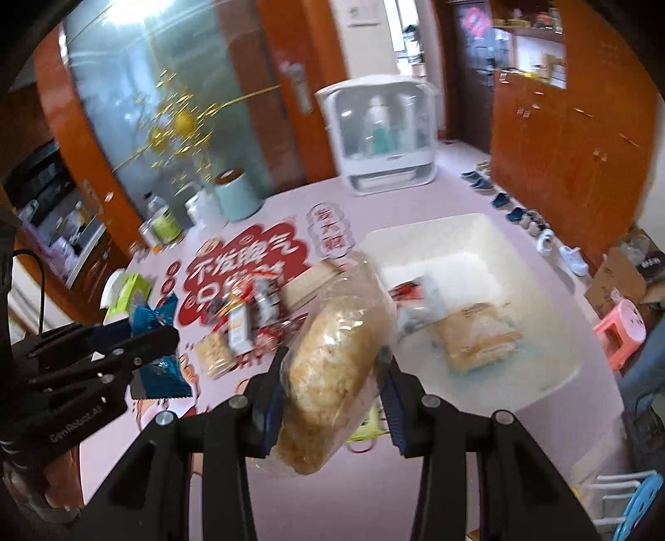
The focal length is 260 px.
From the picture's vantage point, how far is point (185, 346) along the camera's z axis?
43.2cm

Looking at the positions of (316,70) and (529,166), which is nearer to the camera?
(316,70)

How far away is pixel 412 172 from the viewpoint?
0.59m

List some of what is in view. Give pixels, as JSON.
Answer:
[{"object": "clear bag", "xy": [333, 366]}]

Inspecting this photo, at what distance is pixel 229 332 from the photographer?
0.41 metres

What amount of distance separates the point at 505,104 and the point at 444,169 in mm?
1543

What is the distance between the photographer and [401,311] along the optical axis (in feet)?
1.10

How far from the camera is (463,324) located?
0.32m

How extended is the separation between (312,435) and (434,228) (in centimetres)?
38.8

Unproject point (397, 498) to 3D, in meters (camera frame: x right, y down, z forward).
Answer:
(0.078, 0.257, 0.221)

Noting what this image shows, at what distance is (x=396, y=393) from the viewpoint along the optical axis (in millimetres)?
85

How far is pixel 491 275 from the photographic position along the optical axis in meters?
0.39

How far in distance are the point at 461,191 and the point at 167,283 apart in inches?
32.43

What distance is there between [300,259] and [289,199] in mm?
279

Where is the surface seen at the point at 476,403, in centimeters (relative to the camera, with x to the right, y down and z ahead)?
(19.1, 15.6, 27.5)

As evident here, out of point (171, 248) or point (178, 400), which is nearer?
point (178, 400)

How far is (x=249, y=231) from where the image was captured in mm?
639

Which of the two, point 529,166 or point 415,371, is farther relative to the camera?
point 529,166
